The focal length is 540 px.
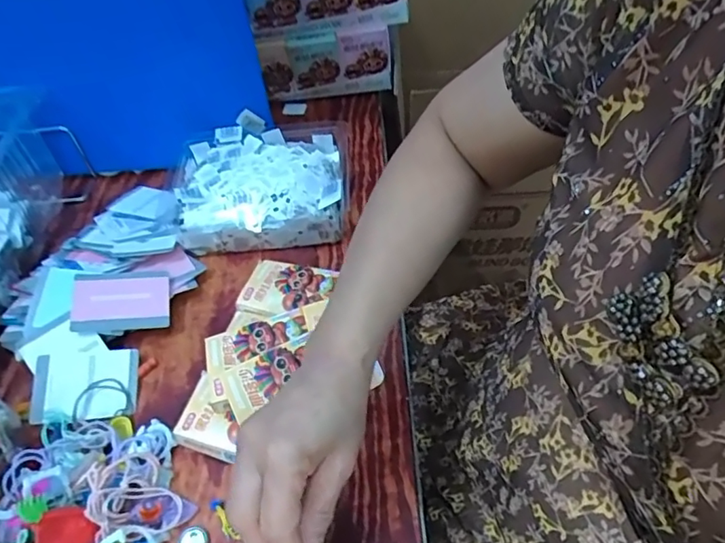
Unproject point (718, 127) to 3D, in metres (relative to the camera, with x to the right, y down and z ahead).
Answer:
(0.126, -0.051, 0.191)

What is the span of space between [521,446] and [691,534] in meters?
0.181

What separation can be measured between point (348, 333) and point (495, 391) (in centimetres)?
15.2

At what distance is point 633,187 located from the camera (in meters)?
0.229

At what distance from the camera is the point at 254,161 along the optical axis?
64.1 centimetres

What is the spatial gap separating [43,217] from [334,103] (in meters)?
0.432

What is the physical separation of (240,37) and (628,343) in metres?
0.863

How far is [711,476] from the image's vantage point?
19.6cm

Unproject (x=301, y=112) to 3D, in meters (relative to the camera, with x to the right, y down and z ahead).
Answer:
(-0.093, -0.240, 0.815)

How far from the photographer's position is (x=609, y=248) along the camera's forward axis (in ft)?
0.781

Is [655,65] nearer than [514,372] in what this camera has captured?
Yes

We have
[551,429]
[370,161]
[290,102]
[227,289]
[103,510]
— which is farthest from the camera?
[290,102]

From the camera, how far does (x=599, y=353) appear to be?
244 mm

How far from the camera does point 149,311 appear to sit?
0.546 m

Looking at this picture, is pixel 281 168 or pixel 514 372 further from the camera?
pixel 281 168

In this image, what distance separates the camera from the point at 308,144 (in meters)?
0.663

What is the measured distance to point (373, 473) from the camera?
17.46 inches

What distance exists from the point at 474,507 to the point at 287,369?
20.1cm

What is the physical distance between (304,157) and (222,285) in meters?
0.182

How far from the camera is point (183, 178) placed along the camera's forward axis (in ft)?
2.192

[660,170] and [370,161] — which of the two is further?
[370,161]

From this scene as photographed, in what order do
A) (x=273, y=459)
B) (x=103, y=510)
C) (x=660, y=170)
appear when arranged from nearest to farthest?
(x=660, y=170) → (x=273, y=459) → (x=103, y=510)

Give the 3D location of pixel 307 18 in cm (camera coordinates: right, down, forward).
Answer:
(-7.3, -33.6, 71.8)
